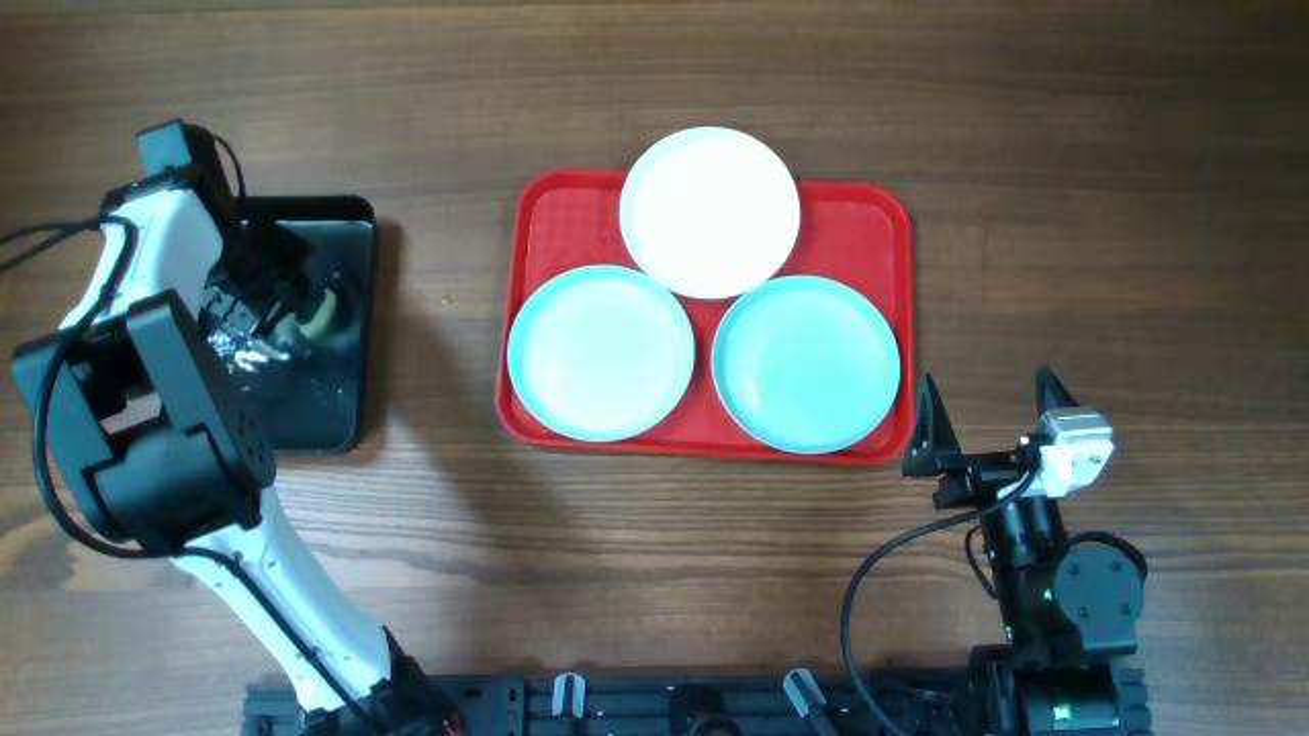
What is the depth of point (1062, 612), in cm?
59.2
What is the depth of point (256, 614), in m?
0.593
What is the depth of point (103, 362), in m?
0.532
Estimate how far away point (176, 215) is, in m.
0.634
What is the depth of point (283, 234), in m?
0.865
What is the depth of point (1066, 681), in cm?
64.0
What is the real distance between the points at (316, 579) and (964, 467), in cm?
46.3
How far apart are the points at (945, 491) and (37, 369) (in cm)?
60.2
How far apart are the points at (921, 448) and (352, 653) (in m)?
0.448
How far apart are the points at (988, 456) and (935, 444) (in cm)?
3.9
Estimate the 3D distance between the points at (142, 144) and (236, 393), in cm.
32.8
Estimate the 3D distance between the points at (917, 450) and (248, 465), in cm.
48.1
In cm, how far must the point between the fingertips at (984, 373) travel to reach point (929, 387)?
5.6
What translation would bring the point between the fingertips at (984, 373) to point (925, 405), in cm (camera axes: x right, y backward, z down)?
-5.0, 1.0, 2.6
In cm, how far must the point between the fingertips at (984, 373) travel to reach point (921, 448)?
8.1
